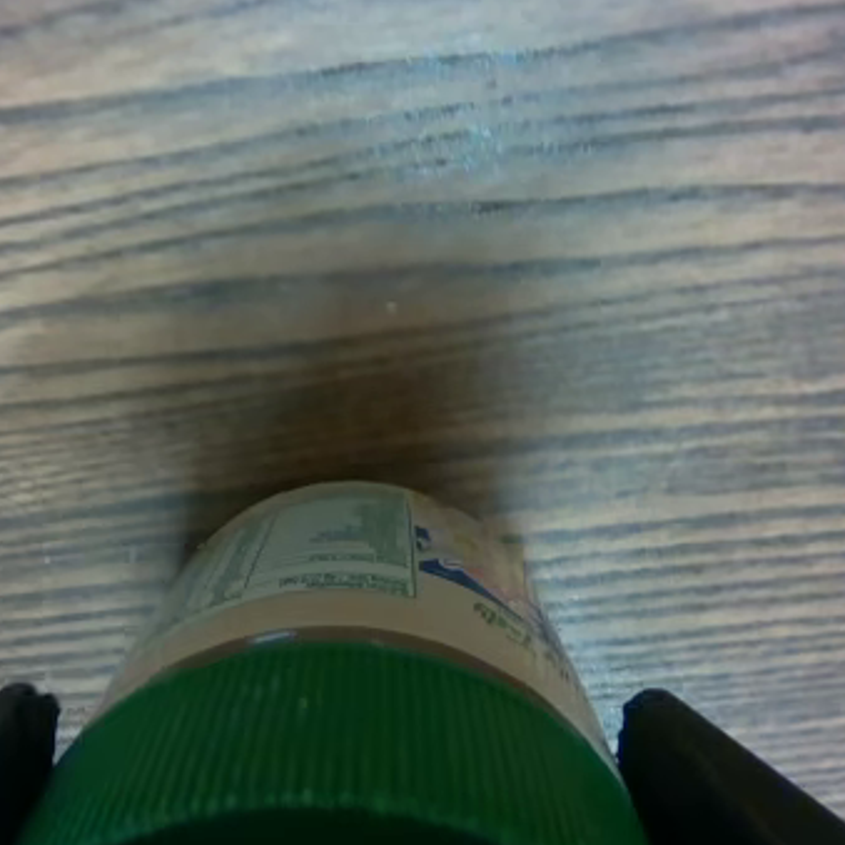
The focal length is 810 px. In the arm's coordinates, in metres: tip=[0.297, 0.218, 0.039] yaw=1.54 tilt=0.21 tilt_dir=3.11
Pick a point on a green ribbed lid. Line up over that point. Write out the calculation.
Green ribbed lid: at (340, 778)
Going straight down, the gripper lands at: (357, 574)
Offset right in the image ≈ -0.001 m
Offset up in the image ≈ 0.015 m, after correcting for the viewing angle (in raw pixels, the point is below the landing spot)
Image right, in the arm's axes = (cos(yaw), sin(yaw)) = (cos(1.54), sin(1.54)) = (0.031, 1.000)
Image up, in the arm's axes = (-sin(yaw), cos(yaw)) = (-1.000, 0.031)
Move = offset right × image right + offset up × image up = -0.001 × (0.031, 1.000) + 0.015 × (-1.000, 0.031) = (-0.015, -0.001) m
Target = tip + move = (0.297, 0.218) + (-0.015, -0.001) = (0.282, 0.217) m
Length of the move = √((-0.015)² + (-0.001)²) = 0.015 m
Already lined up (within 0.02 m)? 0.015 < 0.02, so yes
